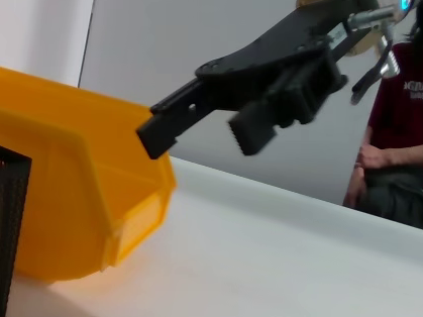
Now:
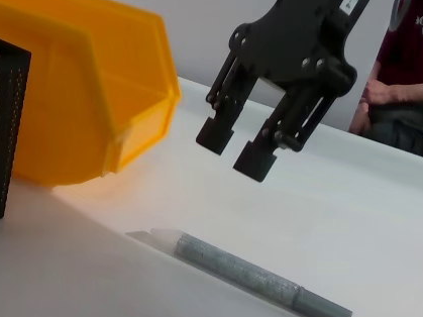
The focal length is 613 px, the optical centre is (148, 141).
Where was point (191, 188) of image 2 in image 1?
[189, 275]
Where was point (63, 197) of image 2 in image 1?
[62, 292]
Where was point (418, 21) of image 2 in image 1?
[406, 86]
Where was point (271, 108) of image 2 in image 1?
[265, 185]
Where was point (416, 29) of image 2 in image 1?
[405, 94]
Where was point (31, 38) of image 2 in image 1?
[31, 141]
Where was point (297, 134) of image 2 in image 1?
moved
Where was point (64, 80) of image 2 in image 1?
[62, 179]
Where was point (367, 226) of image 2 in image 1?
[366, 306]
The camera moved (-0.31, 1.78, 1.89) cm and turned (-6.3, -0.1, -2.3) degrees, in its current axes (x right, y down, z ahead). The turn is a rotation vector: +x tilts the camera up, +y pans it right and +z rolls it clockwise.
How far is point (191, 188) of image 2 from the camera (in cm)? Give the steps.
In image 1: (189, 275)
Lens distortion: small
Corrected for the turn = (189, 275) rotated by (6.3, 0.1, 2.3) degrees = (185, 207)
Parallax in y = 207 − 188 = 19 px
Pixels from centre = 207 − 141 = 66 px
Depth = (focal length × move down − pixels from centre × move ahead) ÷ parallax = (613 × 1.78 − 66 × 1.89) ÷ 19 = (1091.14 − 124.74) ÷ 19 = 966.4 ÷ 19 = 50.9 cm
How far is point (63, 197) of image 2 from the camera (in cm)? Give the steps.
In image 1: (62, 292)
Lens distortion: small
Corrected for the turn = (62, 292) rotated by (6.3, 0.1, 2.3) degrees = (60, 219)
Parallax in y = 219 − 197 = 22 px
Pixels from centre = 219 − 141 = 78 px
Depth = (focal length × move down − pixels from centre × move ahead) ÷ parallax = (613 × 1.78 − 78 × 1.89) ÷ 22 = (1091.14 − 147.42) ÷ 22 = 943.72 ÷ 22 = 42.9 cm
